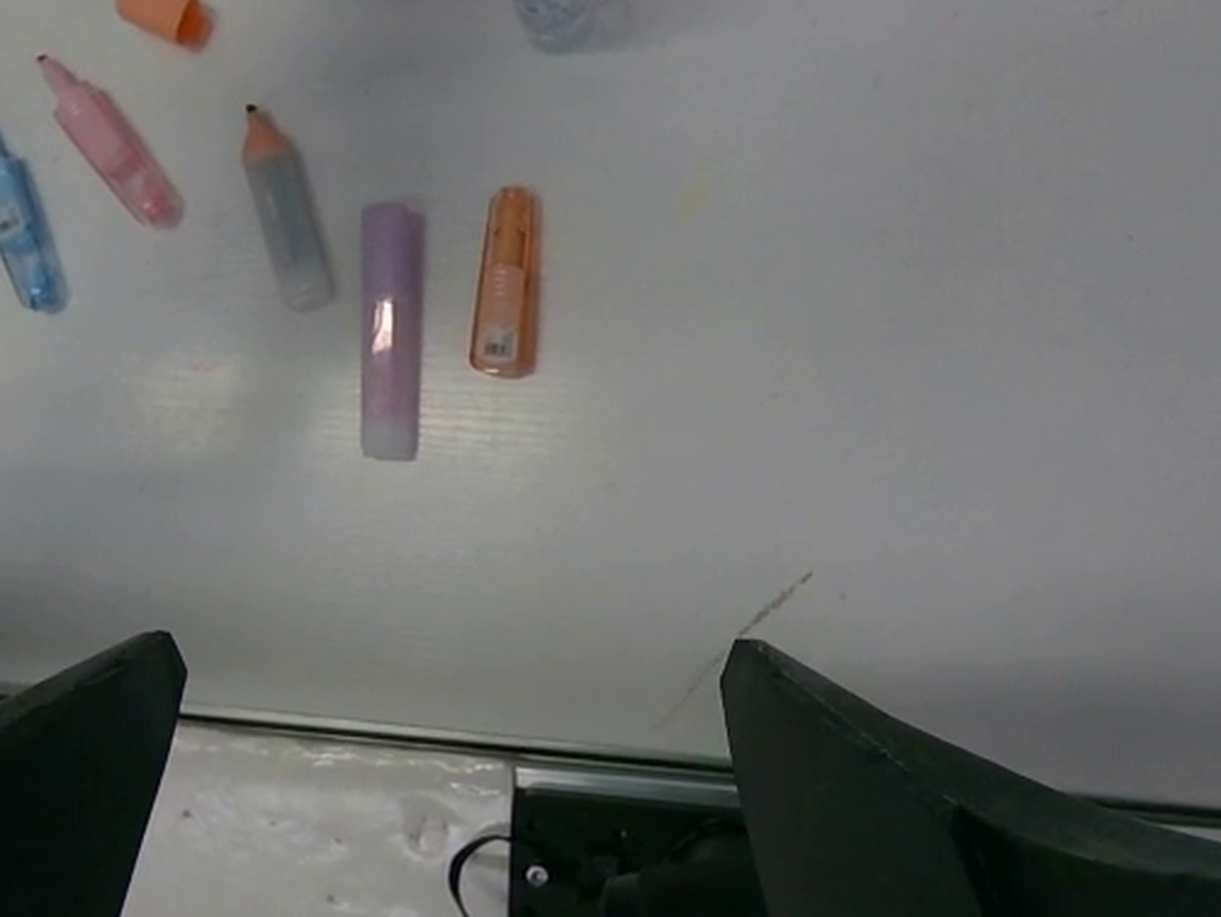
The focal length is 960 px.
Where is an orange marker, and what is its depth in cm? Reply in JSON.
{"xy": [502, 349], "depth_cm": 43.1}
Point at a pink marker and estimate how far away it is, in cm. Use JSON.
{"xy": [91, 117], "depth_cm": 47.9}
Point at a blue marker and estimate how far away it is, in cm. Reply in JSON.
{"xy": [6, 188], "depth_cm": 49.1}
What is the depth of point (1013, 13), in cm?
38.7
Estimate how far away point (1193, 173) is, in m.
0.37
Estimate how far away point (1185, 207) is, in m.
0.38
